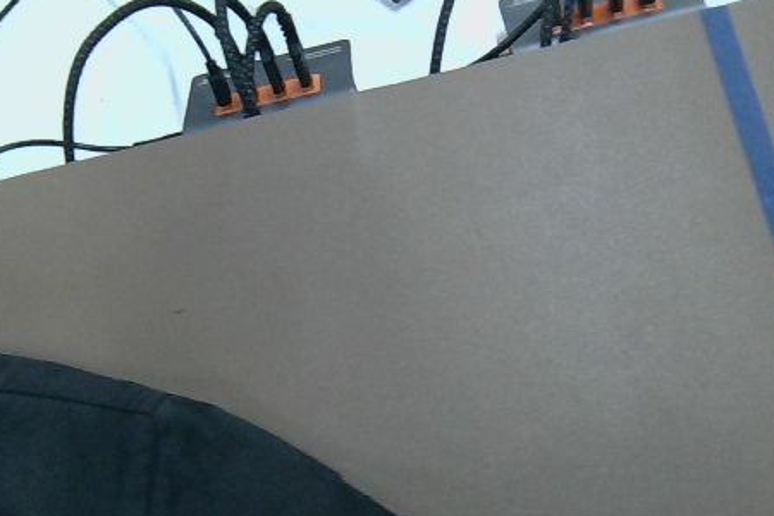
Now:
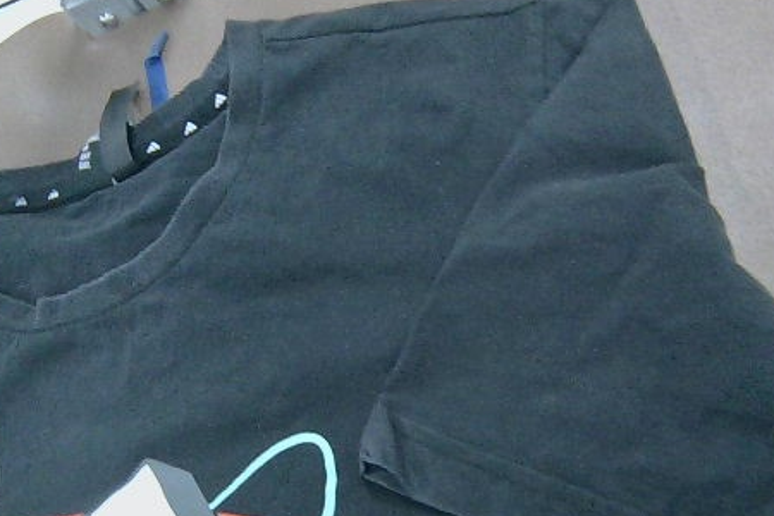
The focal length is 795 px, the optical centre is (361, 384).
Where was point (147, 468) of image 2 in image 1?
out of view
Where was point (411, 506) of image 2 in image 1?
out of view
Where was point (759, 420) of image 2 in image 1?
out of view
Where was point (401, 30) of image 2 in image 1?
[16, 397]
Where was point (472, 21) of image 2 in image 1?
[90, 407]
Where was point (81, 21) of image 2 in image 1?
out of view
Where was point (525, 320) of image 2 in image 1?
out of view
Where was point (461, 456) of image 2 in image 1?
out of view
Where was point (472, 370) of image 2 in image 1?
out of view
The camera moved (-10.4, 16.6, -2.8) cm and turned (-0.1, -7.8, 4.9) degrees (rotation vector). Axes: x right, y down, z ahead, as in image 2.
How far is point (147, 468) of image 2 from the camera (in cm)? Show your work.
In image 1: out of view, so can't triangulate
Depth ≈ 32.1 cm
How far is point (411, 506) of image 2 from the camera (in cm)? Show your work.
In image 1: out of view, so can't triangulate
Depth ≈ 28.1 cm
